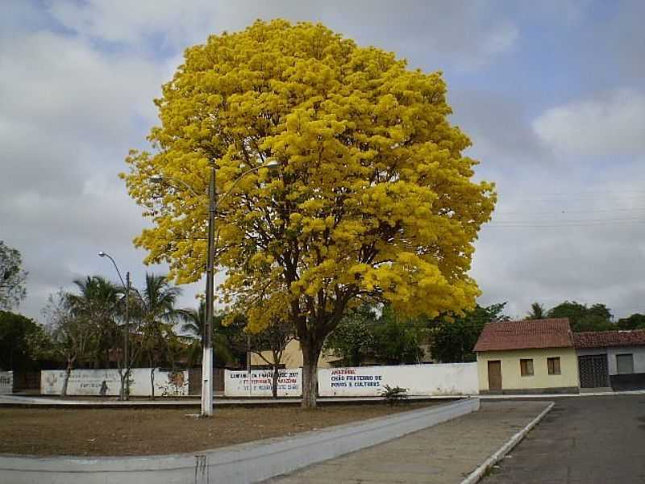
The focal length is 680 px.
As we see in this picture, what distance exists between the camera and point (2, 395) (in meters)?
40.0

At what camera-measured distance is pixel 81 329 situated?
147ft

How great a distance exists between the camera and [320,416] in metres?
18.5

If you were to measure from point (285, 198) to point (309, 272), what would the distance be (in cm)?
236

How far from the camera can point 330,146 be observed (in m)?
18.9

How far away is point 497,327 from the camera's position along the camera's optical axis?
43.8 metres

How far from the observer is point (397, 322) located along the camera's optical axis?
4947 centimetres

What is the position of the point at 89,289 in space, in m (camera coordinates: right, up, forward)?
(-15.66, -3.22, 45.72)

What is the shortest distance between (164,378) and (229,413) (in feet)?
95.7

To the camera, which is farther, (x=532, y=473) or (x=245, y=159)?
(x=245, y=159)

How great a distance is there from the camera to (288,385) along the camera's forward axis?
43.8 meters

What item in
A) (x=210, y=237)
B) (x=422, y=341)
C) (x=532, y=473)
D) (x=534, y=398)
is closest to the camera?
(x=532, y=473)

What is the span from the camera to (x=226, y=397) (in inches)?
1699

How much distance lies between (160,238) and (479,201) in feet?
33.4

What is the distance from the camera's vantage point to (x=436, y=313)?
2070 cm

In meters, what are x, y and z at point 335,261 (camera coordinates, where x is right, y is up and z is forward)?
(0.39, -0.58, 19.97)

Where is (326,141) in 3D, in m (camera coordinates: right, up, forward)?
(0.12, 2.76, 18.75)

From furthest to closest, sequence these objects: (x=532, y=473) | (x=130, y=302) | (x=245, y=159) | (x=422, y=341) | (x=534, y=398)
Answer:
(x=422, y=341) → (x=130, y=302) → (x=534, y=398) → (x=245, y=159) → (x=532, y=473)

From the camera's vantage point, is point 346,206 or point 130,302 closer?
point 346,206

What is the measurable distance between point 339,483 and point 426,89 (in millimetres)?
14229

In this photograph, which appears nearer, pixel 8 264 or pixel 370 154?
pixel 370 154

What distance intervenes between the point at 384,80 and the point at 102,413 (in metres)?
13.1

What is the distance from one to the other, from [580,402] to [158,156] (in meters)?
21.3
